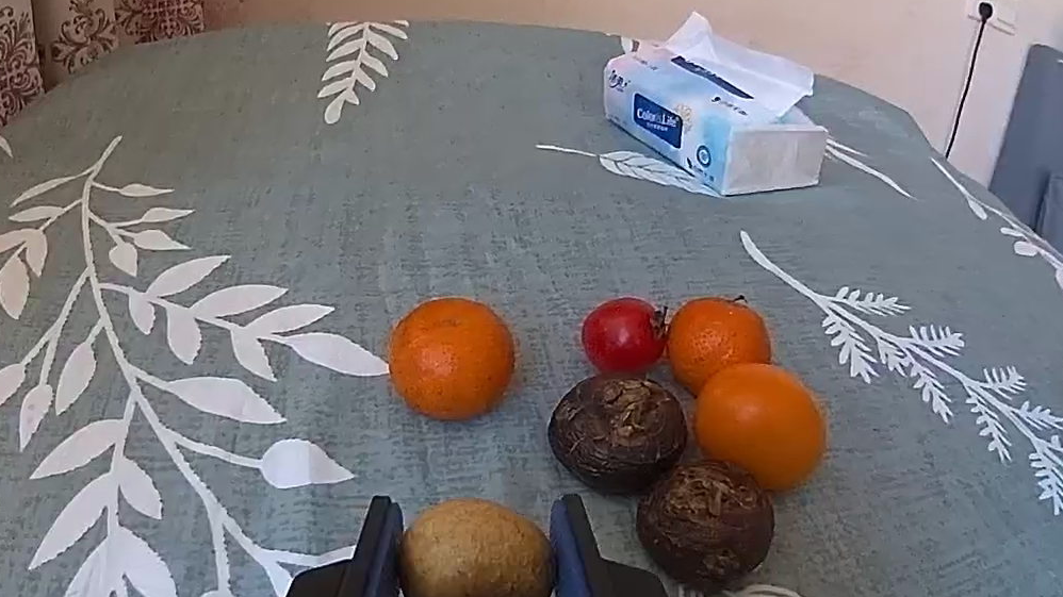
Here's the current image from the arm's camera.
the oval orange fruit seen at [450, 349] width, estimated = 1.5 inches
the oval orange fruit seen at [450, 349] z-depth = 7.6 inches
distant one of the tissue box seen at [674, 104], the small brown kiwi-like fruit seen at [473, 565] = The tissue box
